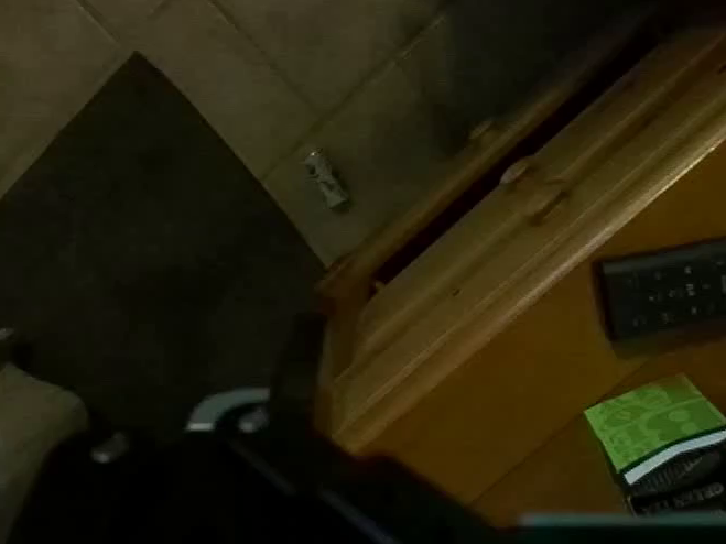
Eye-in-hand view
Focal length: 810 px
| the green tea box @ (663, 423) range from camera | 479 mm. |
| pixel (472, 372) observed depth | 527 mm. |
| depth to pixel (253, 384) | 1486 mm. |
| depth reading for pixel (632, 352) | 516 mm. |
